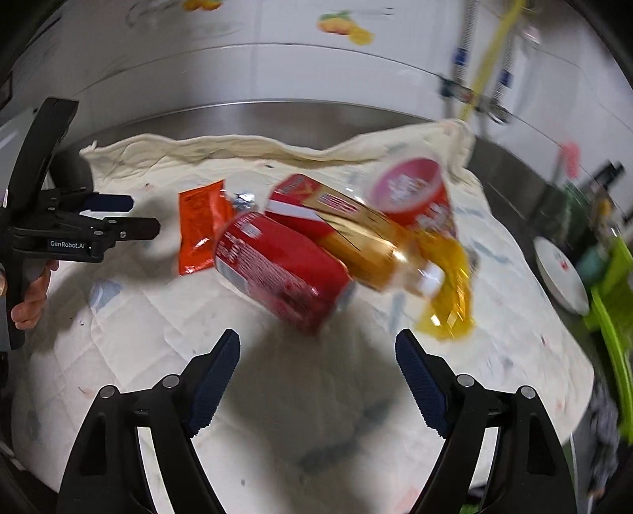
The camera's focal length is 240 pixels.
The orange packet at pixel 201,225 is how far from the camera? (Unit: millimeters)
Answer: I'd say 225 millimeters.
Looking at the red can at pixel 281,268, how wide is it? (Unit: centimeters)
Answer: 6.1 centimeters or so.
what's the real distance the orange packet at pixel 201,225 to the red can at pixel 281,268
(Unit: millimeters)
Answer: Looks like 119 millimeters.
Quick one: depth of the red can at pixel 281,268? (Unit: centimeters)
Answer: Estimated at 16.5 centimeters.
